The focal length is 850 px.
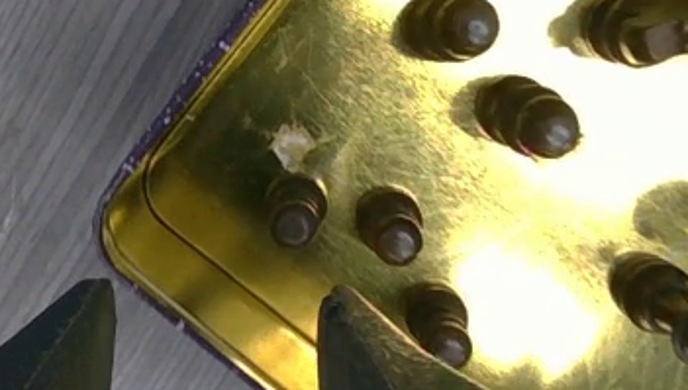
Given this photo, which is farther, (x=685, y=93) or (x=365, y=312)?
(x=685, y=93)

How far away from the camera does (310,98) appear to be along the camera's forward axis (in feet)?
0.677

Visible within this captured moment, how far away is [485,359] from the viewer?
0.728 ft

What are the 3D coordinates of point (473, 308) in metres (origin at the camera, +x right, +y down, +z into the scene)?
(0.031, 0.029, 0.219)

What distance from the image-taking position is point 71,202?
0.703ft

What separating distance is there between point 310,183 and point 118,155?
5.1cm

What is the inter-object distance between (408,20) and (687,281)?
88 mm

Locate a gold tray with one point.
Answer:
(191, 289)

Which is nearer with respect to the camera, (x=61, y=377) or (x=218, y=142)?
(x=61, y=377)

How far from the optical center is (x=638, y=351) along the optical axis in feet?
0.731

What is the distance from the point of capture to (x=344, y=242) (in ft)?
0.702

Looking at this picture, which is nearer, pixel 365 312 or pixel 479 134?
pixel 365 312

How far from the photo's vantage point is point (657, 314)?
20.3 cm

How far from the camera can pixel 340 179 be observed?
211mm

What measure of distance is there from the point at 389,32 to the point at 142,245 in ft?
0.253

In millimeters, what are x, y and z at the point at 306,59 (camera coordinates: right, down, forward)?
(-10, -32, 204)

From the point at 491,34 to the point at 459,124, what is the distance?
0.149 feet

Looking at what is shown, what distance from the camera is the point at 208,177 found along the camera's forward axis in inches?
8.27
